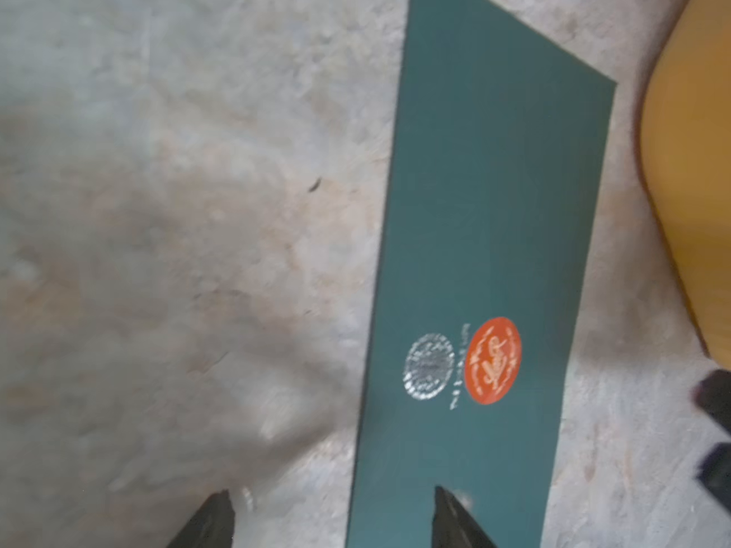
The dark green envelope seen at <505, 109> sits 0.12 metres from the gripper's fingertips.
